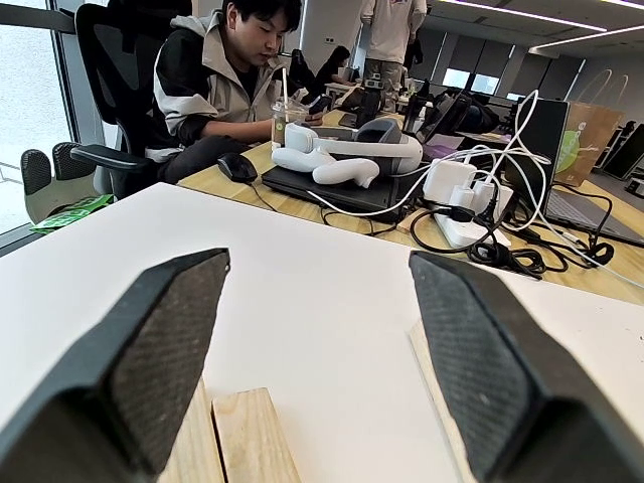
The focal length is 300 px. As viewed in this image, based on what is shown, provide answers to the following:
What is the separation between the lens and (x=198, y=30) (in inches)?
35.03

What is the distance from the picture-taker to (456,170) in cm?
55.7

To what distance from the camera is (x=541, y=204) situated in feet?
1.900

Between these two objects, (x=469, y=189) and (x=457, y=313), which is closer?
(x=457, y=313)

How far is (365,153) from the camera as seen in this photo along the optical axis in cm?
59.6

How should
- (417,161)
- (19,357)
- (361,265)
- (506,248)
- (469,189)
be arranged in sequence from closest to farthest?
(19,357), (361,265), (506,248), (469,189), (417,161)

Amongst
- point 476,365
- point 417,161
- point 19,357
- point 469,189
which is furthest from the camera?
point 417,161

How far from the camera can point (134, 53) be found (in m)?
1.015

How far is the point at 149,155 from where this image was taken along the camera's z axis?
101.4 cm

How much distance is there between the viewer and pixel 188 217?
0.413 meters

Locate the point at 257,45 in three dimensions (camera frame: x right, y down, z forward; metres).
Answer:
(-0.191, -0.623, 0.936)

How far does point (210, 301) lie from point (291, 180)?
50.2 cm

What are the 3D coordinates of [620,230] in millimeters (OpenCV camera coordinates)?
(694, -43, 701)

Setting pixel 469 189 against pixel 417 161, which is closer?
pixel 469 189

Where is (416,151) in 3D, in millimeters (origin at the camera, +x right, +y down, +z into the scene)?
(201, -206, 637)

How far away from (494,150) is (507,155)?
0.023 m

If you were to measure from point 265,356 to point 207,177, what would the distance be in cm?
42.2

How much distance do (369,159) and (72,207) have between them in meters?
1.577

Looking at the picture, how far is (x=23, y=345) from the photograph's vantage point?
21.8 centimetres

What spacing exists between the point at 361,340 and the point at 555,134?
2.102ft

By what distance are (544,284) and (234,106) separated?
93.9 cm

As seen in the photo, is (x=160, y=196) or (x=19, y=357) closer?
(x=19, y=357)

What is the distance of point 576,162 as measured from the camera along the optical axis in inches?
42.47
